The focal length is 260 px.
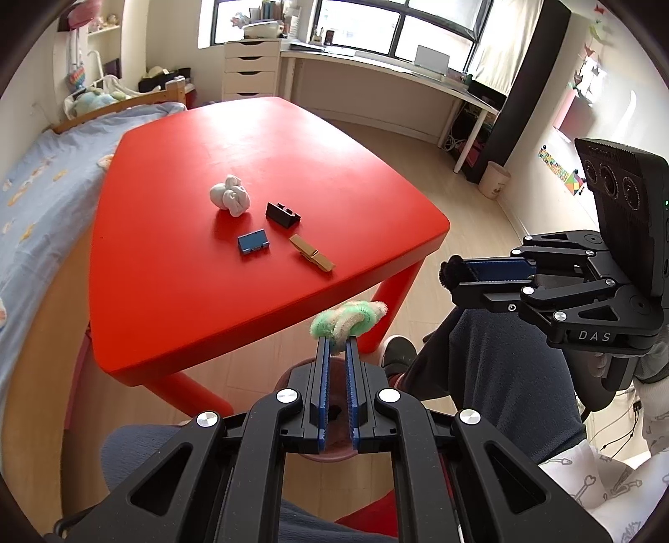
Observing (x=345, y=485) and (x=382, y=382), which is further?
(x=345, y=485)

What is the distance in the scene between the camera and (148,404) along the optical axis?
1.667 feet

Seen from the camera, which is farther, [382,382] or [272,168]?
[272,168]

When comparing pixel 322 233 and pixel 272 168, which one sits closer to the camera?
pixel 322 233

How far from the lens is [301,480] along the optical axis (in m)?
0.488

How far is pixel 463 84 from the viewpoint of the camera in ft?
4.648

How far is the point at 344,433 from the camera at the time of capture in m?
0.549

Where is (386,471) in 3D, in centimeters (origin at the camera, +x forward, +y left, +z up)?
(53.2, -12.8, -49.2)

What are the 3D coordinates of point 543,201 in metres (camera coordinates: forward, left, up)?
(1.121, -1.236, 0.493)

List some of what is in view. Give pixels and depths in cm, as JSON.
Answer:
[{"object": "white wad", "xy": [230, 201], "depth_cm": 27.4}, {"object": "red table", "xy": [209, 293], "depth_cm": 23.4}, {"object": "green-and-cream fuzzy twist", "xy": [347, 320], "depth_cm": 11.8}]

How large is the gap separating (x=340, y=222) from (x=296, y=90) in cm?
191.8

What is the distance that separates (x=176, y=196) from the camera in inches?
12.22

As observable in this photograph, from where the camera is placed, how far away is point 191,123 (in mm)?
480

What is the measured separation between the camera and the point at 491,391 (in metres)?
0.238

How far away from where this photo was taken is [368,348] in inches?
27.72

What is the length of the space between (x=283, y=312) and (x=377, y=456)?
547mm

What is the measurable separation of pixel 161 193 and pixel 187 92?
6.474 ft

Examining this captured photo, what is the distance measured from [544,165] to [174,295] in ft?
5.975
